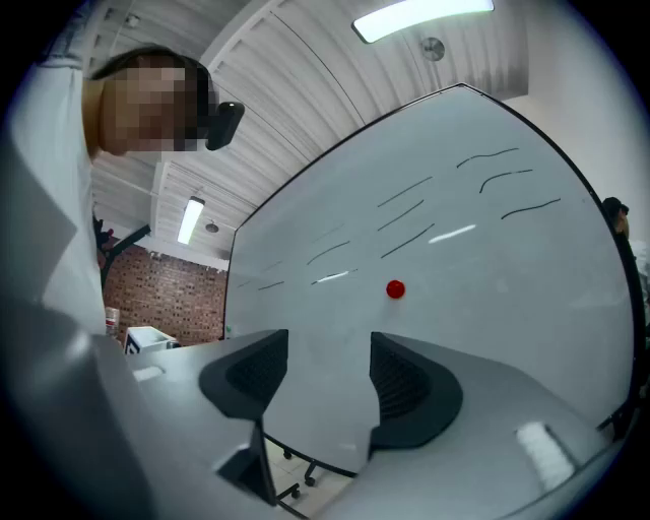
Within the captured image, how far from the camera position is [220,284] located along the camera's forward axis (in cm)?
303.3

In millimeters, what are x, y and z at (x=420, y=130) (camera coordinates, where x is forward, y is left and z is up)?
(281, -237, 323)

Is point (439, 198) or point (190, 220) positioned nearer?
point (439, 198)

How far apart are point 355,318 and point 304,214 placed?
12.84 inches

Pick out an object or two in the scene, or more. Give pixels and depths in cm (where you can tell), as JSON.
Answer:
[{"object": "red magnet", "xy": [395, 289], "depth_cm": 22.9}, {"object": "whiteboard", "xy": [508, 255]}]

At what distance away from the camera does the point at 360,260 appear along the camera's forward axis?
0.966 ft

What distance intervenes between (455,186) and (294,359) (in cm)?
48.9

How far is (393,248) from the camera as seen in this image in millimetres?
261

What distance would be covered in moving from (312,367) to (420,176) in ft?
1.49

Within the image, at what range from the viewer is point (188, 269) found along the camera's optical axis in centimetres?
258.7

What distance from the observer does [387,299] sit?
242mm

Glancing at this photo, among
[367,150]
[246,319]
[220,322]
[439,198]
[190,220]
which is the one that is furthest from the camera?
[220,322]

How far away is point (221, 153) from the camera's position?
137.0cm

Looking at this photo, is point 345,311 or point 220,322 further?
point 220,322

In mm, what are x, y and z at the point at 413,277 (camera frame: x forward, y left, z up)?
(226, -140, -31)

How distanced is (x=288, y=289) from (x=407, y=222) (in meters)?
0.32

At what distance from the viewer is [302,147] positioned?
1.51m

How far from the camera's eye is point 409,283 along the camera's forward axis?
22.7cm
